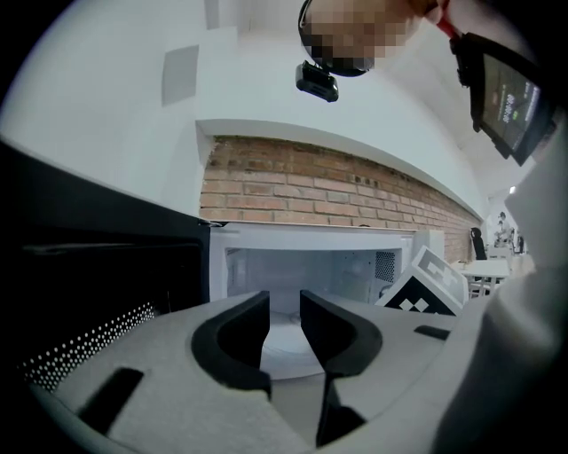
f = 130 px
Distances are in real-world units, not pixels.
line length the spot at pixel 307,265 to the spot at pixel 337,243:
28.4 centimetres
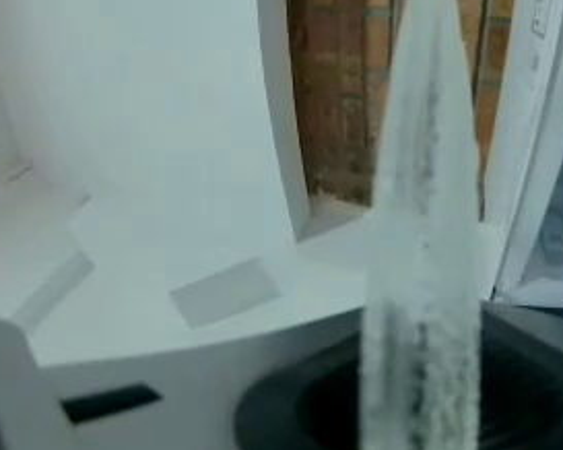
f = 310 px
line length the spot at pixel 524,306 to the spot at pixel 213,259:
66.9 centimetres
